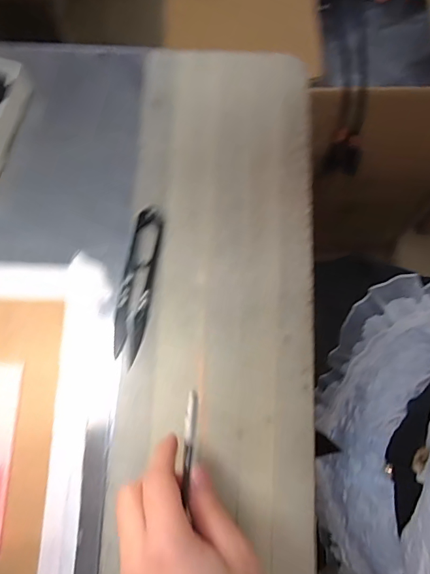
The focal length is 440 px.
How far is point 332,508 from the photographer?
1.295 ft

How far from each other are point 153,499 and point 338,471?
0.217 metres

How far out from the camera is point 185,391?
0.322 meters

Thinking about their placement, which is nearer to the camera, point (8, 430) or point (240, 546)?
point (240, 546)

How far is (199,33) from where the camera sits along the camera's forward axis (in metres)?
0.711

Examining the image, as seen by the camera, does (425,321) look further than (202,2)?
No

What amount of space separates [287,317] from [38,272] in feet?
0.651

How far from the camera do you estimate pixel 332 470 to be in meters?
0.400

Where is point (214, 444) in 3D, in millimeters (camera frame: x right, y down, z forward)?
(0, 111, 310)

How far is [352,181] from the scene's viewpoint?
64.3cm

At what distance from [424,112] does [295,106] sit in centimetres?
27.4

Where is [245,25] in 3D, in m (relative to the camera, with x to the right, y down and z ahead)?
(0.047, -0.406, 0.688)

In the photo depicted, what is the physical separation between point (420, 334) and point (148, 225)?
0.863 feet

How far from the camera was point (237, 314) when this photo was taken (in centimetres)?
34.0

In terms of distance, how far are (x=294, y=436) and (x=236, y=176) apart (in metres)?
0.209

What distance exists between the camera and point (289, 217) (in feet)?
1.173

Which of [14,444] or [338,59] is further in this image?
[338,59]

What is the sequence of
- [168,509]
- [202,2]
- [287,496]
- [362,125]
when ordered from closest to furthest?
1. [168,509]
2. [287,496]
3. [362,125]
4. [202,2]

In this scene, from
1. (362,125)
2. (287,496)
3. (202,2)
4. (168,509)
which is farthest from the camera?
(202,2)

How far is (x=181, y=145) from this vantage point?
0.376m

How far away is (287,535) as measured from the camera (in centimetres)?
29.9

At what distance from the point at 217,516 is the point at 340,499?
188 mm

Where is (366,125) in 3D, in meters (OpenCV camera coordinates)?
(0.201, -0.213, 0.587)
